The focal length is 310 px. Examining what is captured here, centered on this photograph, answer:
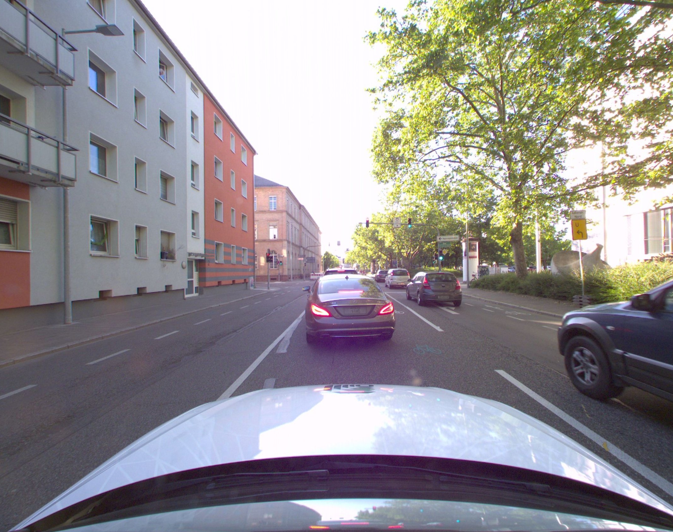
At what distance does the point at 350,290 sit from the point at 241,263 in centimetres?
1994

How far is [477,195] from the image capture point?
19335 mm

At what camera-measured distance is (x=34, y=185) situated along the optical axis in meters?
8.42

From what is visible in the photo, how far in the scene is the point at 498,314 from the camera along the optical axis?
10353 mm

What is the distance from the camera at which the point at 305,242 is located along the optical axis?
6155 centimetres

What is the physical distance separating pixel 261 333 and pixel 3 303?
20.9ft

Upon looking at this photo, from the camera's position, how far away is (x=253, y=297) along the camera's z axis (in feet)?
64.5

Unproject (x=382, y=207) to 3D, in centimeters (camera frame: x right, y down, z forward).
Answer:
(713, -884, 4715)

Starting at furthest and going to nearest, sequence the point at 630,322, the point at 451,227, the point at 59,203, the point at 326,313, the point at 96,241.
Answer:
the point at 451,227 > the point at 96,241 > the point at 59,203 > the point at 326,313 > the point at 630,322

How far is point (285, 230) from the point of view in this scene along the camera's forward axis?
44878 millimetres

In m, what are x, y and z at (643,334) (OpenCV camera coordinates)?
(2.96, 0.65, 2.88)

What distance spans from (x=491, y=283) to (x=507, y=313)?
9.16m

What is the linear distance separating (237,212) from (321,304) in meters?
20.2

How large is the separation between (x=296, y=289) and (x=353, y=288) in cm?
1839

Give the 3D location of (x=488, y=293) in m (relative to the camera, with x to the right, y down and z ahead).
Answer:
(8.75, 1.54, 17.42)

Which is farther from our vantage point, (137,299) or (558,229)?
(558,229)

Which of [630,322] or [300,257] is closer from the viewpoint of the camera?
[630,322]

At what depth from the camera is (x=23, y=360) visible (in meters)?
6.02

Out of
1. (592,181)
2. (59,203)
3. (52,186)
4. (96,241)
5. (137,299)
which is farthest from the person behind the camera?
(592,181)

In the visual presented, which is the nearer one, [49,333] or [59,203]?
[49,333]

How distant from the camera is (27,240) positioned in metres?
8.53

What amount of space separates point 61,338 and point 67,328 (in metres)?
1.39

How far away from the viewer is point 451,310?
1118 centimetres
